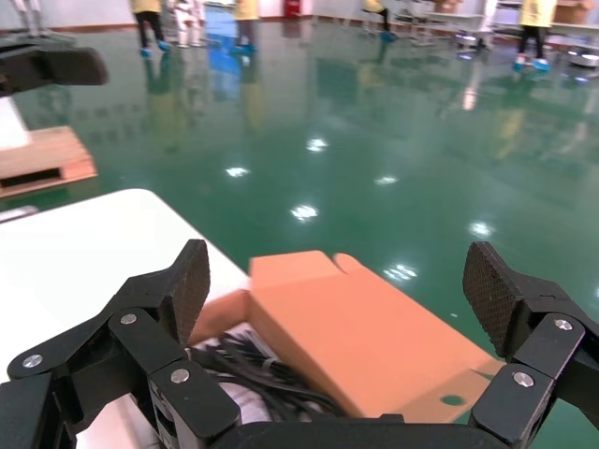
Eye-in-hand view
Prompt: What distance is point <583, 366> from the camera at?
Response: 8.9 cm

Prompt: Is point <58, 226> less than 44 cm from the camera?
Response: nope

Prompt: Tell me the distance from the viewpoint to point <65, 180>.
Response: 258.0 cm

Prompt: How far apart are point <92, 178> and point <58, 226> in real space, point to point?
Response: 210.4 cm

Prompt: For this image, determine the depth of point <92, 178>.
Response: 261.3 cm

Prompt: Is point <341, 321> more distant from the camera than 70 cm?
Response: nope

